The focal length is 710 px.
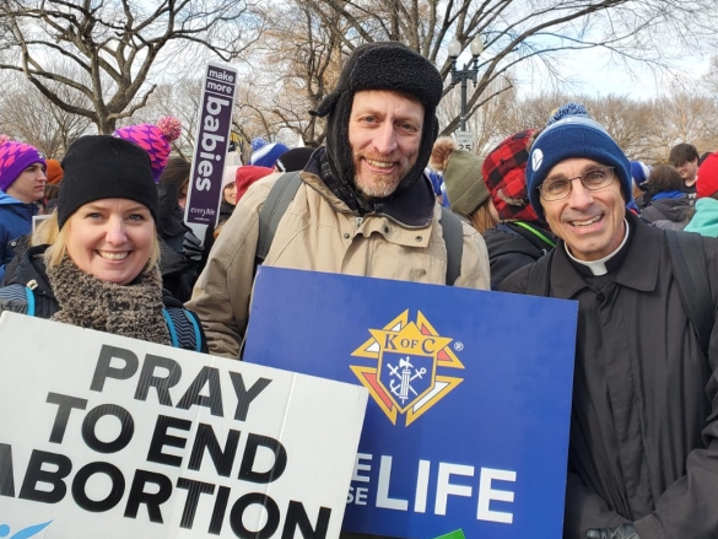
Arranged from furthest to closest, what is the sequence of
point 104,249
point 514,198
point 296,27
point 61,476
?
point 296,27 > point 514,198 > point 104,249 > point 61,476

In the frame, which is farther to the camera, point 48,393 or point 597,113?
point 597,113

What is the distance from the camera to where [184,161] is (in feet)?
18.7

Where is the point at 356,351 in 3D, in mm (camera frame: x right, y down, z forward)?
(-5, 216, 1859)

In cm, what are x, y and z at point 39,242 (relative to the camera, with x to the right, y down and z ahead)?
(-92, -8, 209)

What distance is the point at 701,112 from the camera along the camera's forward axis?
62249mm

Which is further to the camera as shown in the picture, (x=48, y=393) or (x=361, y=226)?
(x=361, y=226)

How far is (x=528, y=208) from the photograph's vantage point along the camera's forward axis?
10.6ft

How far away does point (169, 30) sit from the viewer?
28.4m

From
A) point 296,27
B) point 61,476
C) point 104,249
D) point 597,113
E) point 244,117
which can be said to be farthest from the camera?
point 597,113

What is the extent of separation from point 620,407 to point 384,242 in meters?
0.82

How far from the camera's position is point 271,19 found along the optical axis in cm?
2241

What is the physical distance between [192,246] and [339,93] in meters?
2.24

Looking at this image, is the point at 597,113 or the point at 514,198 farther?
the point at 597,113

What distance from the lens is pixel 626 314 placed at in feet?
6.03

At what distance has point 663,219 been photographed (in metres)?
5.93

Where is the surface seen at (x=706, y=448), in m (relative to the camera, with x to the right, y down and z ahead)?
(0.86, 0.44, 1.72)

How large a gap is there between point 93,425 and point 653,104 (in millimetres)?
77532

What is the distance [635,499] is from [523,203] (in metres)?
1.71

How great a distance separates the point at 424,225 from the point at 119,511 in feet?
3.76

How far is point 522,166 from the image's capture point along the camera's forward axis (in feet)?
10.8

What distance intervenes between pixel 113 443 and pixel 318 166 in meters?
1.10

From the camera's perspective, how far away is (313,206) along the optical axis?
2.25 metres
